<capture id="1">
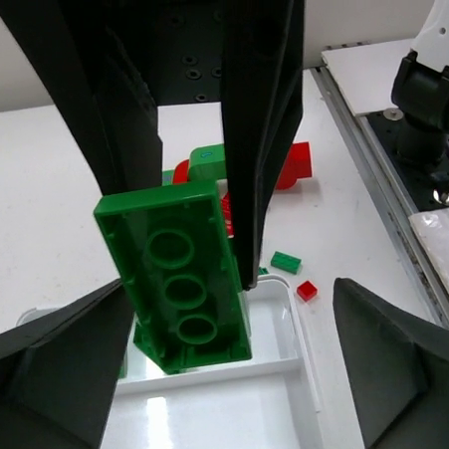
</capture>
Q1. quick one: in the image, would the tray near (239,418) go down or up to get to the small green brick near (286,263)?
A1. Up.

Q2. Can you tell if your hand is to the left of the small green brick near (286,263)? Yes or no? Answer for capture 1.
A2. Yes.

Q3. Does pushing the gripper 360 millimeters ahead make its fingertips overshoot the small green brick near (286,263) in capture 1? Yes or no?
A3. Yes.

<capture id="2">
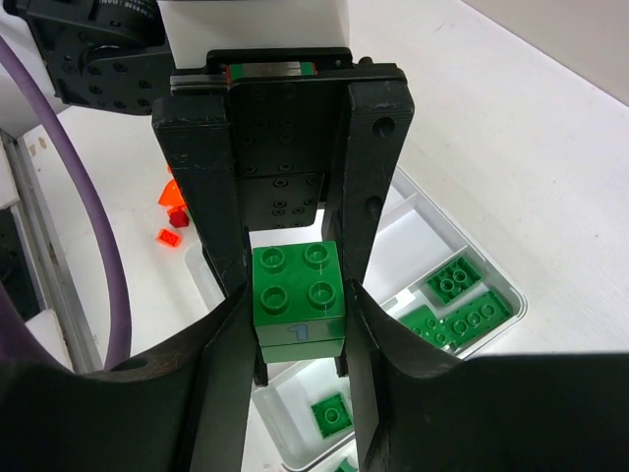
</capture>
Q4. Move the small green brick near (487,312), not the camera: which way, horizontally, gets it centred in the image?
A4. Left.

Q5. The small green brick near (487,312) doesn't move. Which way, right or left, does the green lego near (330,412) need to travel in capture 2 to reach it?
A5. Right.

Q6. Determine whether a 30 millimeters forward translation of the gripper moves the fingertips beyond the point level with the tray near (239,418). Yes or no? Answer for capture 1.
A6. Yes.

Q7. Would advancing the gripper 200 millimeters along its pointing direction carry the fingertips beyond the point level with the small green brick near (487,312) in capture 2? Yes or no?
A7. Yes.

